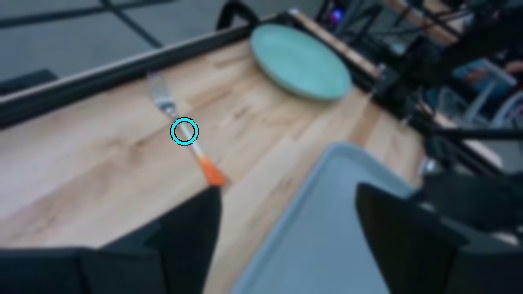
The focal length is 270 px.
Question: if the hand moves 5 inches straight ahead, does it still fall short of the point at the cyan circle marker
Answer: yes

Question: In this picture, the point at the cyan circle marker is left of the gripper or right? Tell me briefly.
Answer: The answer is left.

